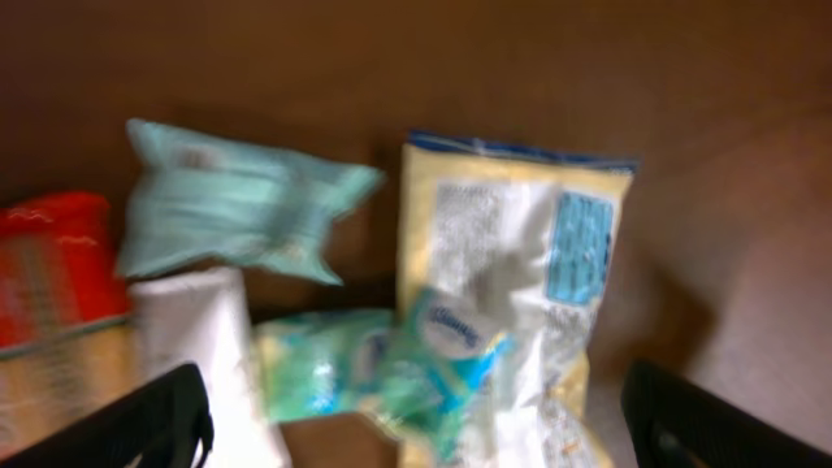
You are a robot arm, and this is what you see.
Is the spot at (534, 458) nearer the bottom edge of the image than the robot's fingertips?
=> Yes.
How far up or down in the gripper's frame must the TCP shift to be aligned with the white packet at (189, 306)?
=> Down 0.053 metres.
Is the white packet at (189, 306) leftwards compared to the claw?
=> Yes.
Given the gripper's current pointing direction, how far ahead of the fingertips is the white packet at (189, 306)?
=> 0.103 metres.
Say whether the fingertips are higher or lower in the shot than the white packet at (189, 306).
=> Lower.
